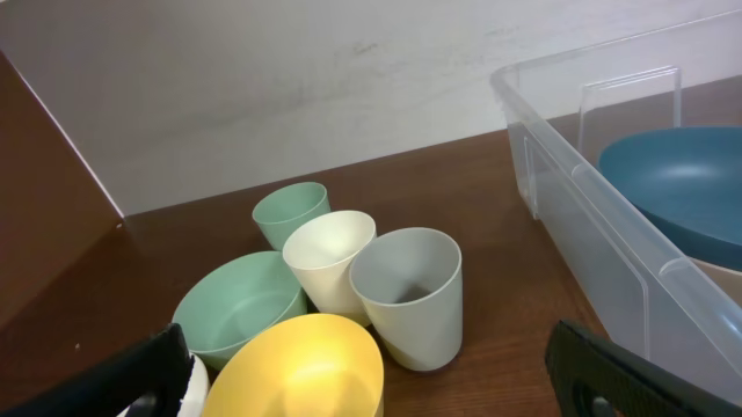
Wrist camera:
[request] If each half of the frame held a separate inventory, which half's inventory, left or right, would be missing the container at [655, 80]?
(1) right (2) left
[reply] 2
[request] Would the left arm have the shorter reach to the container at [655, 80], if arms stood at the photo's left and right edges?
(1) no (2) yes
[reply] 1
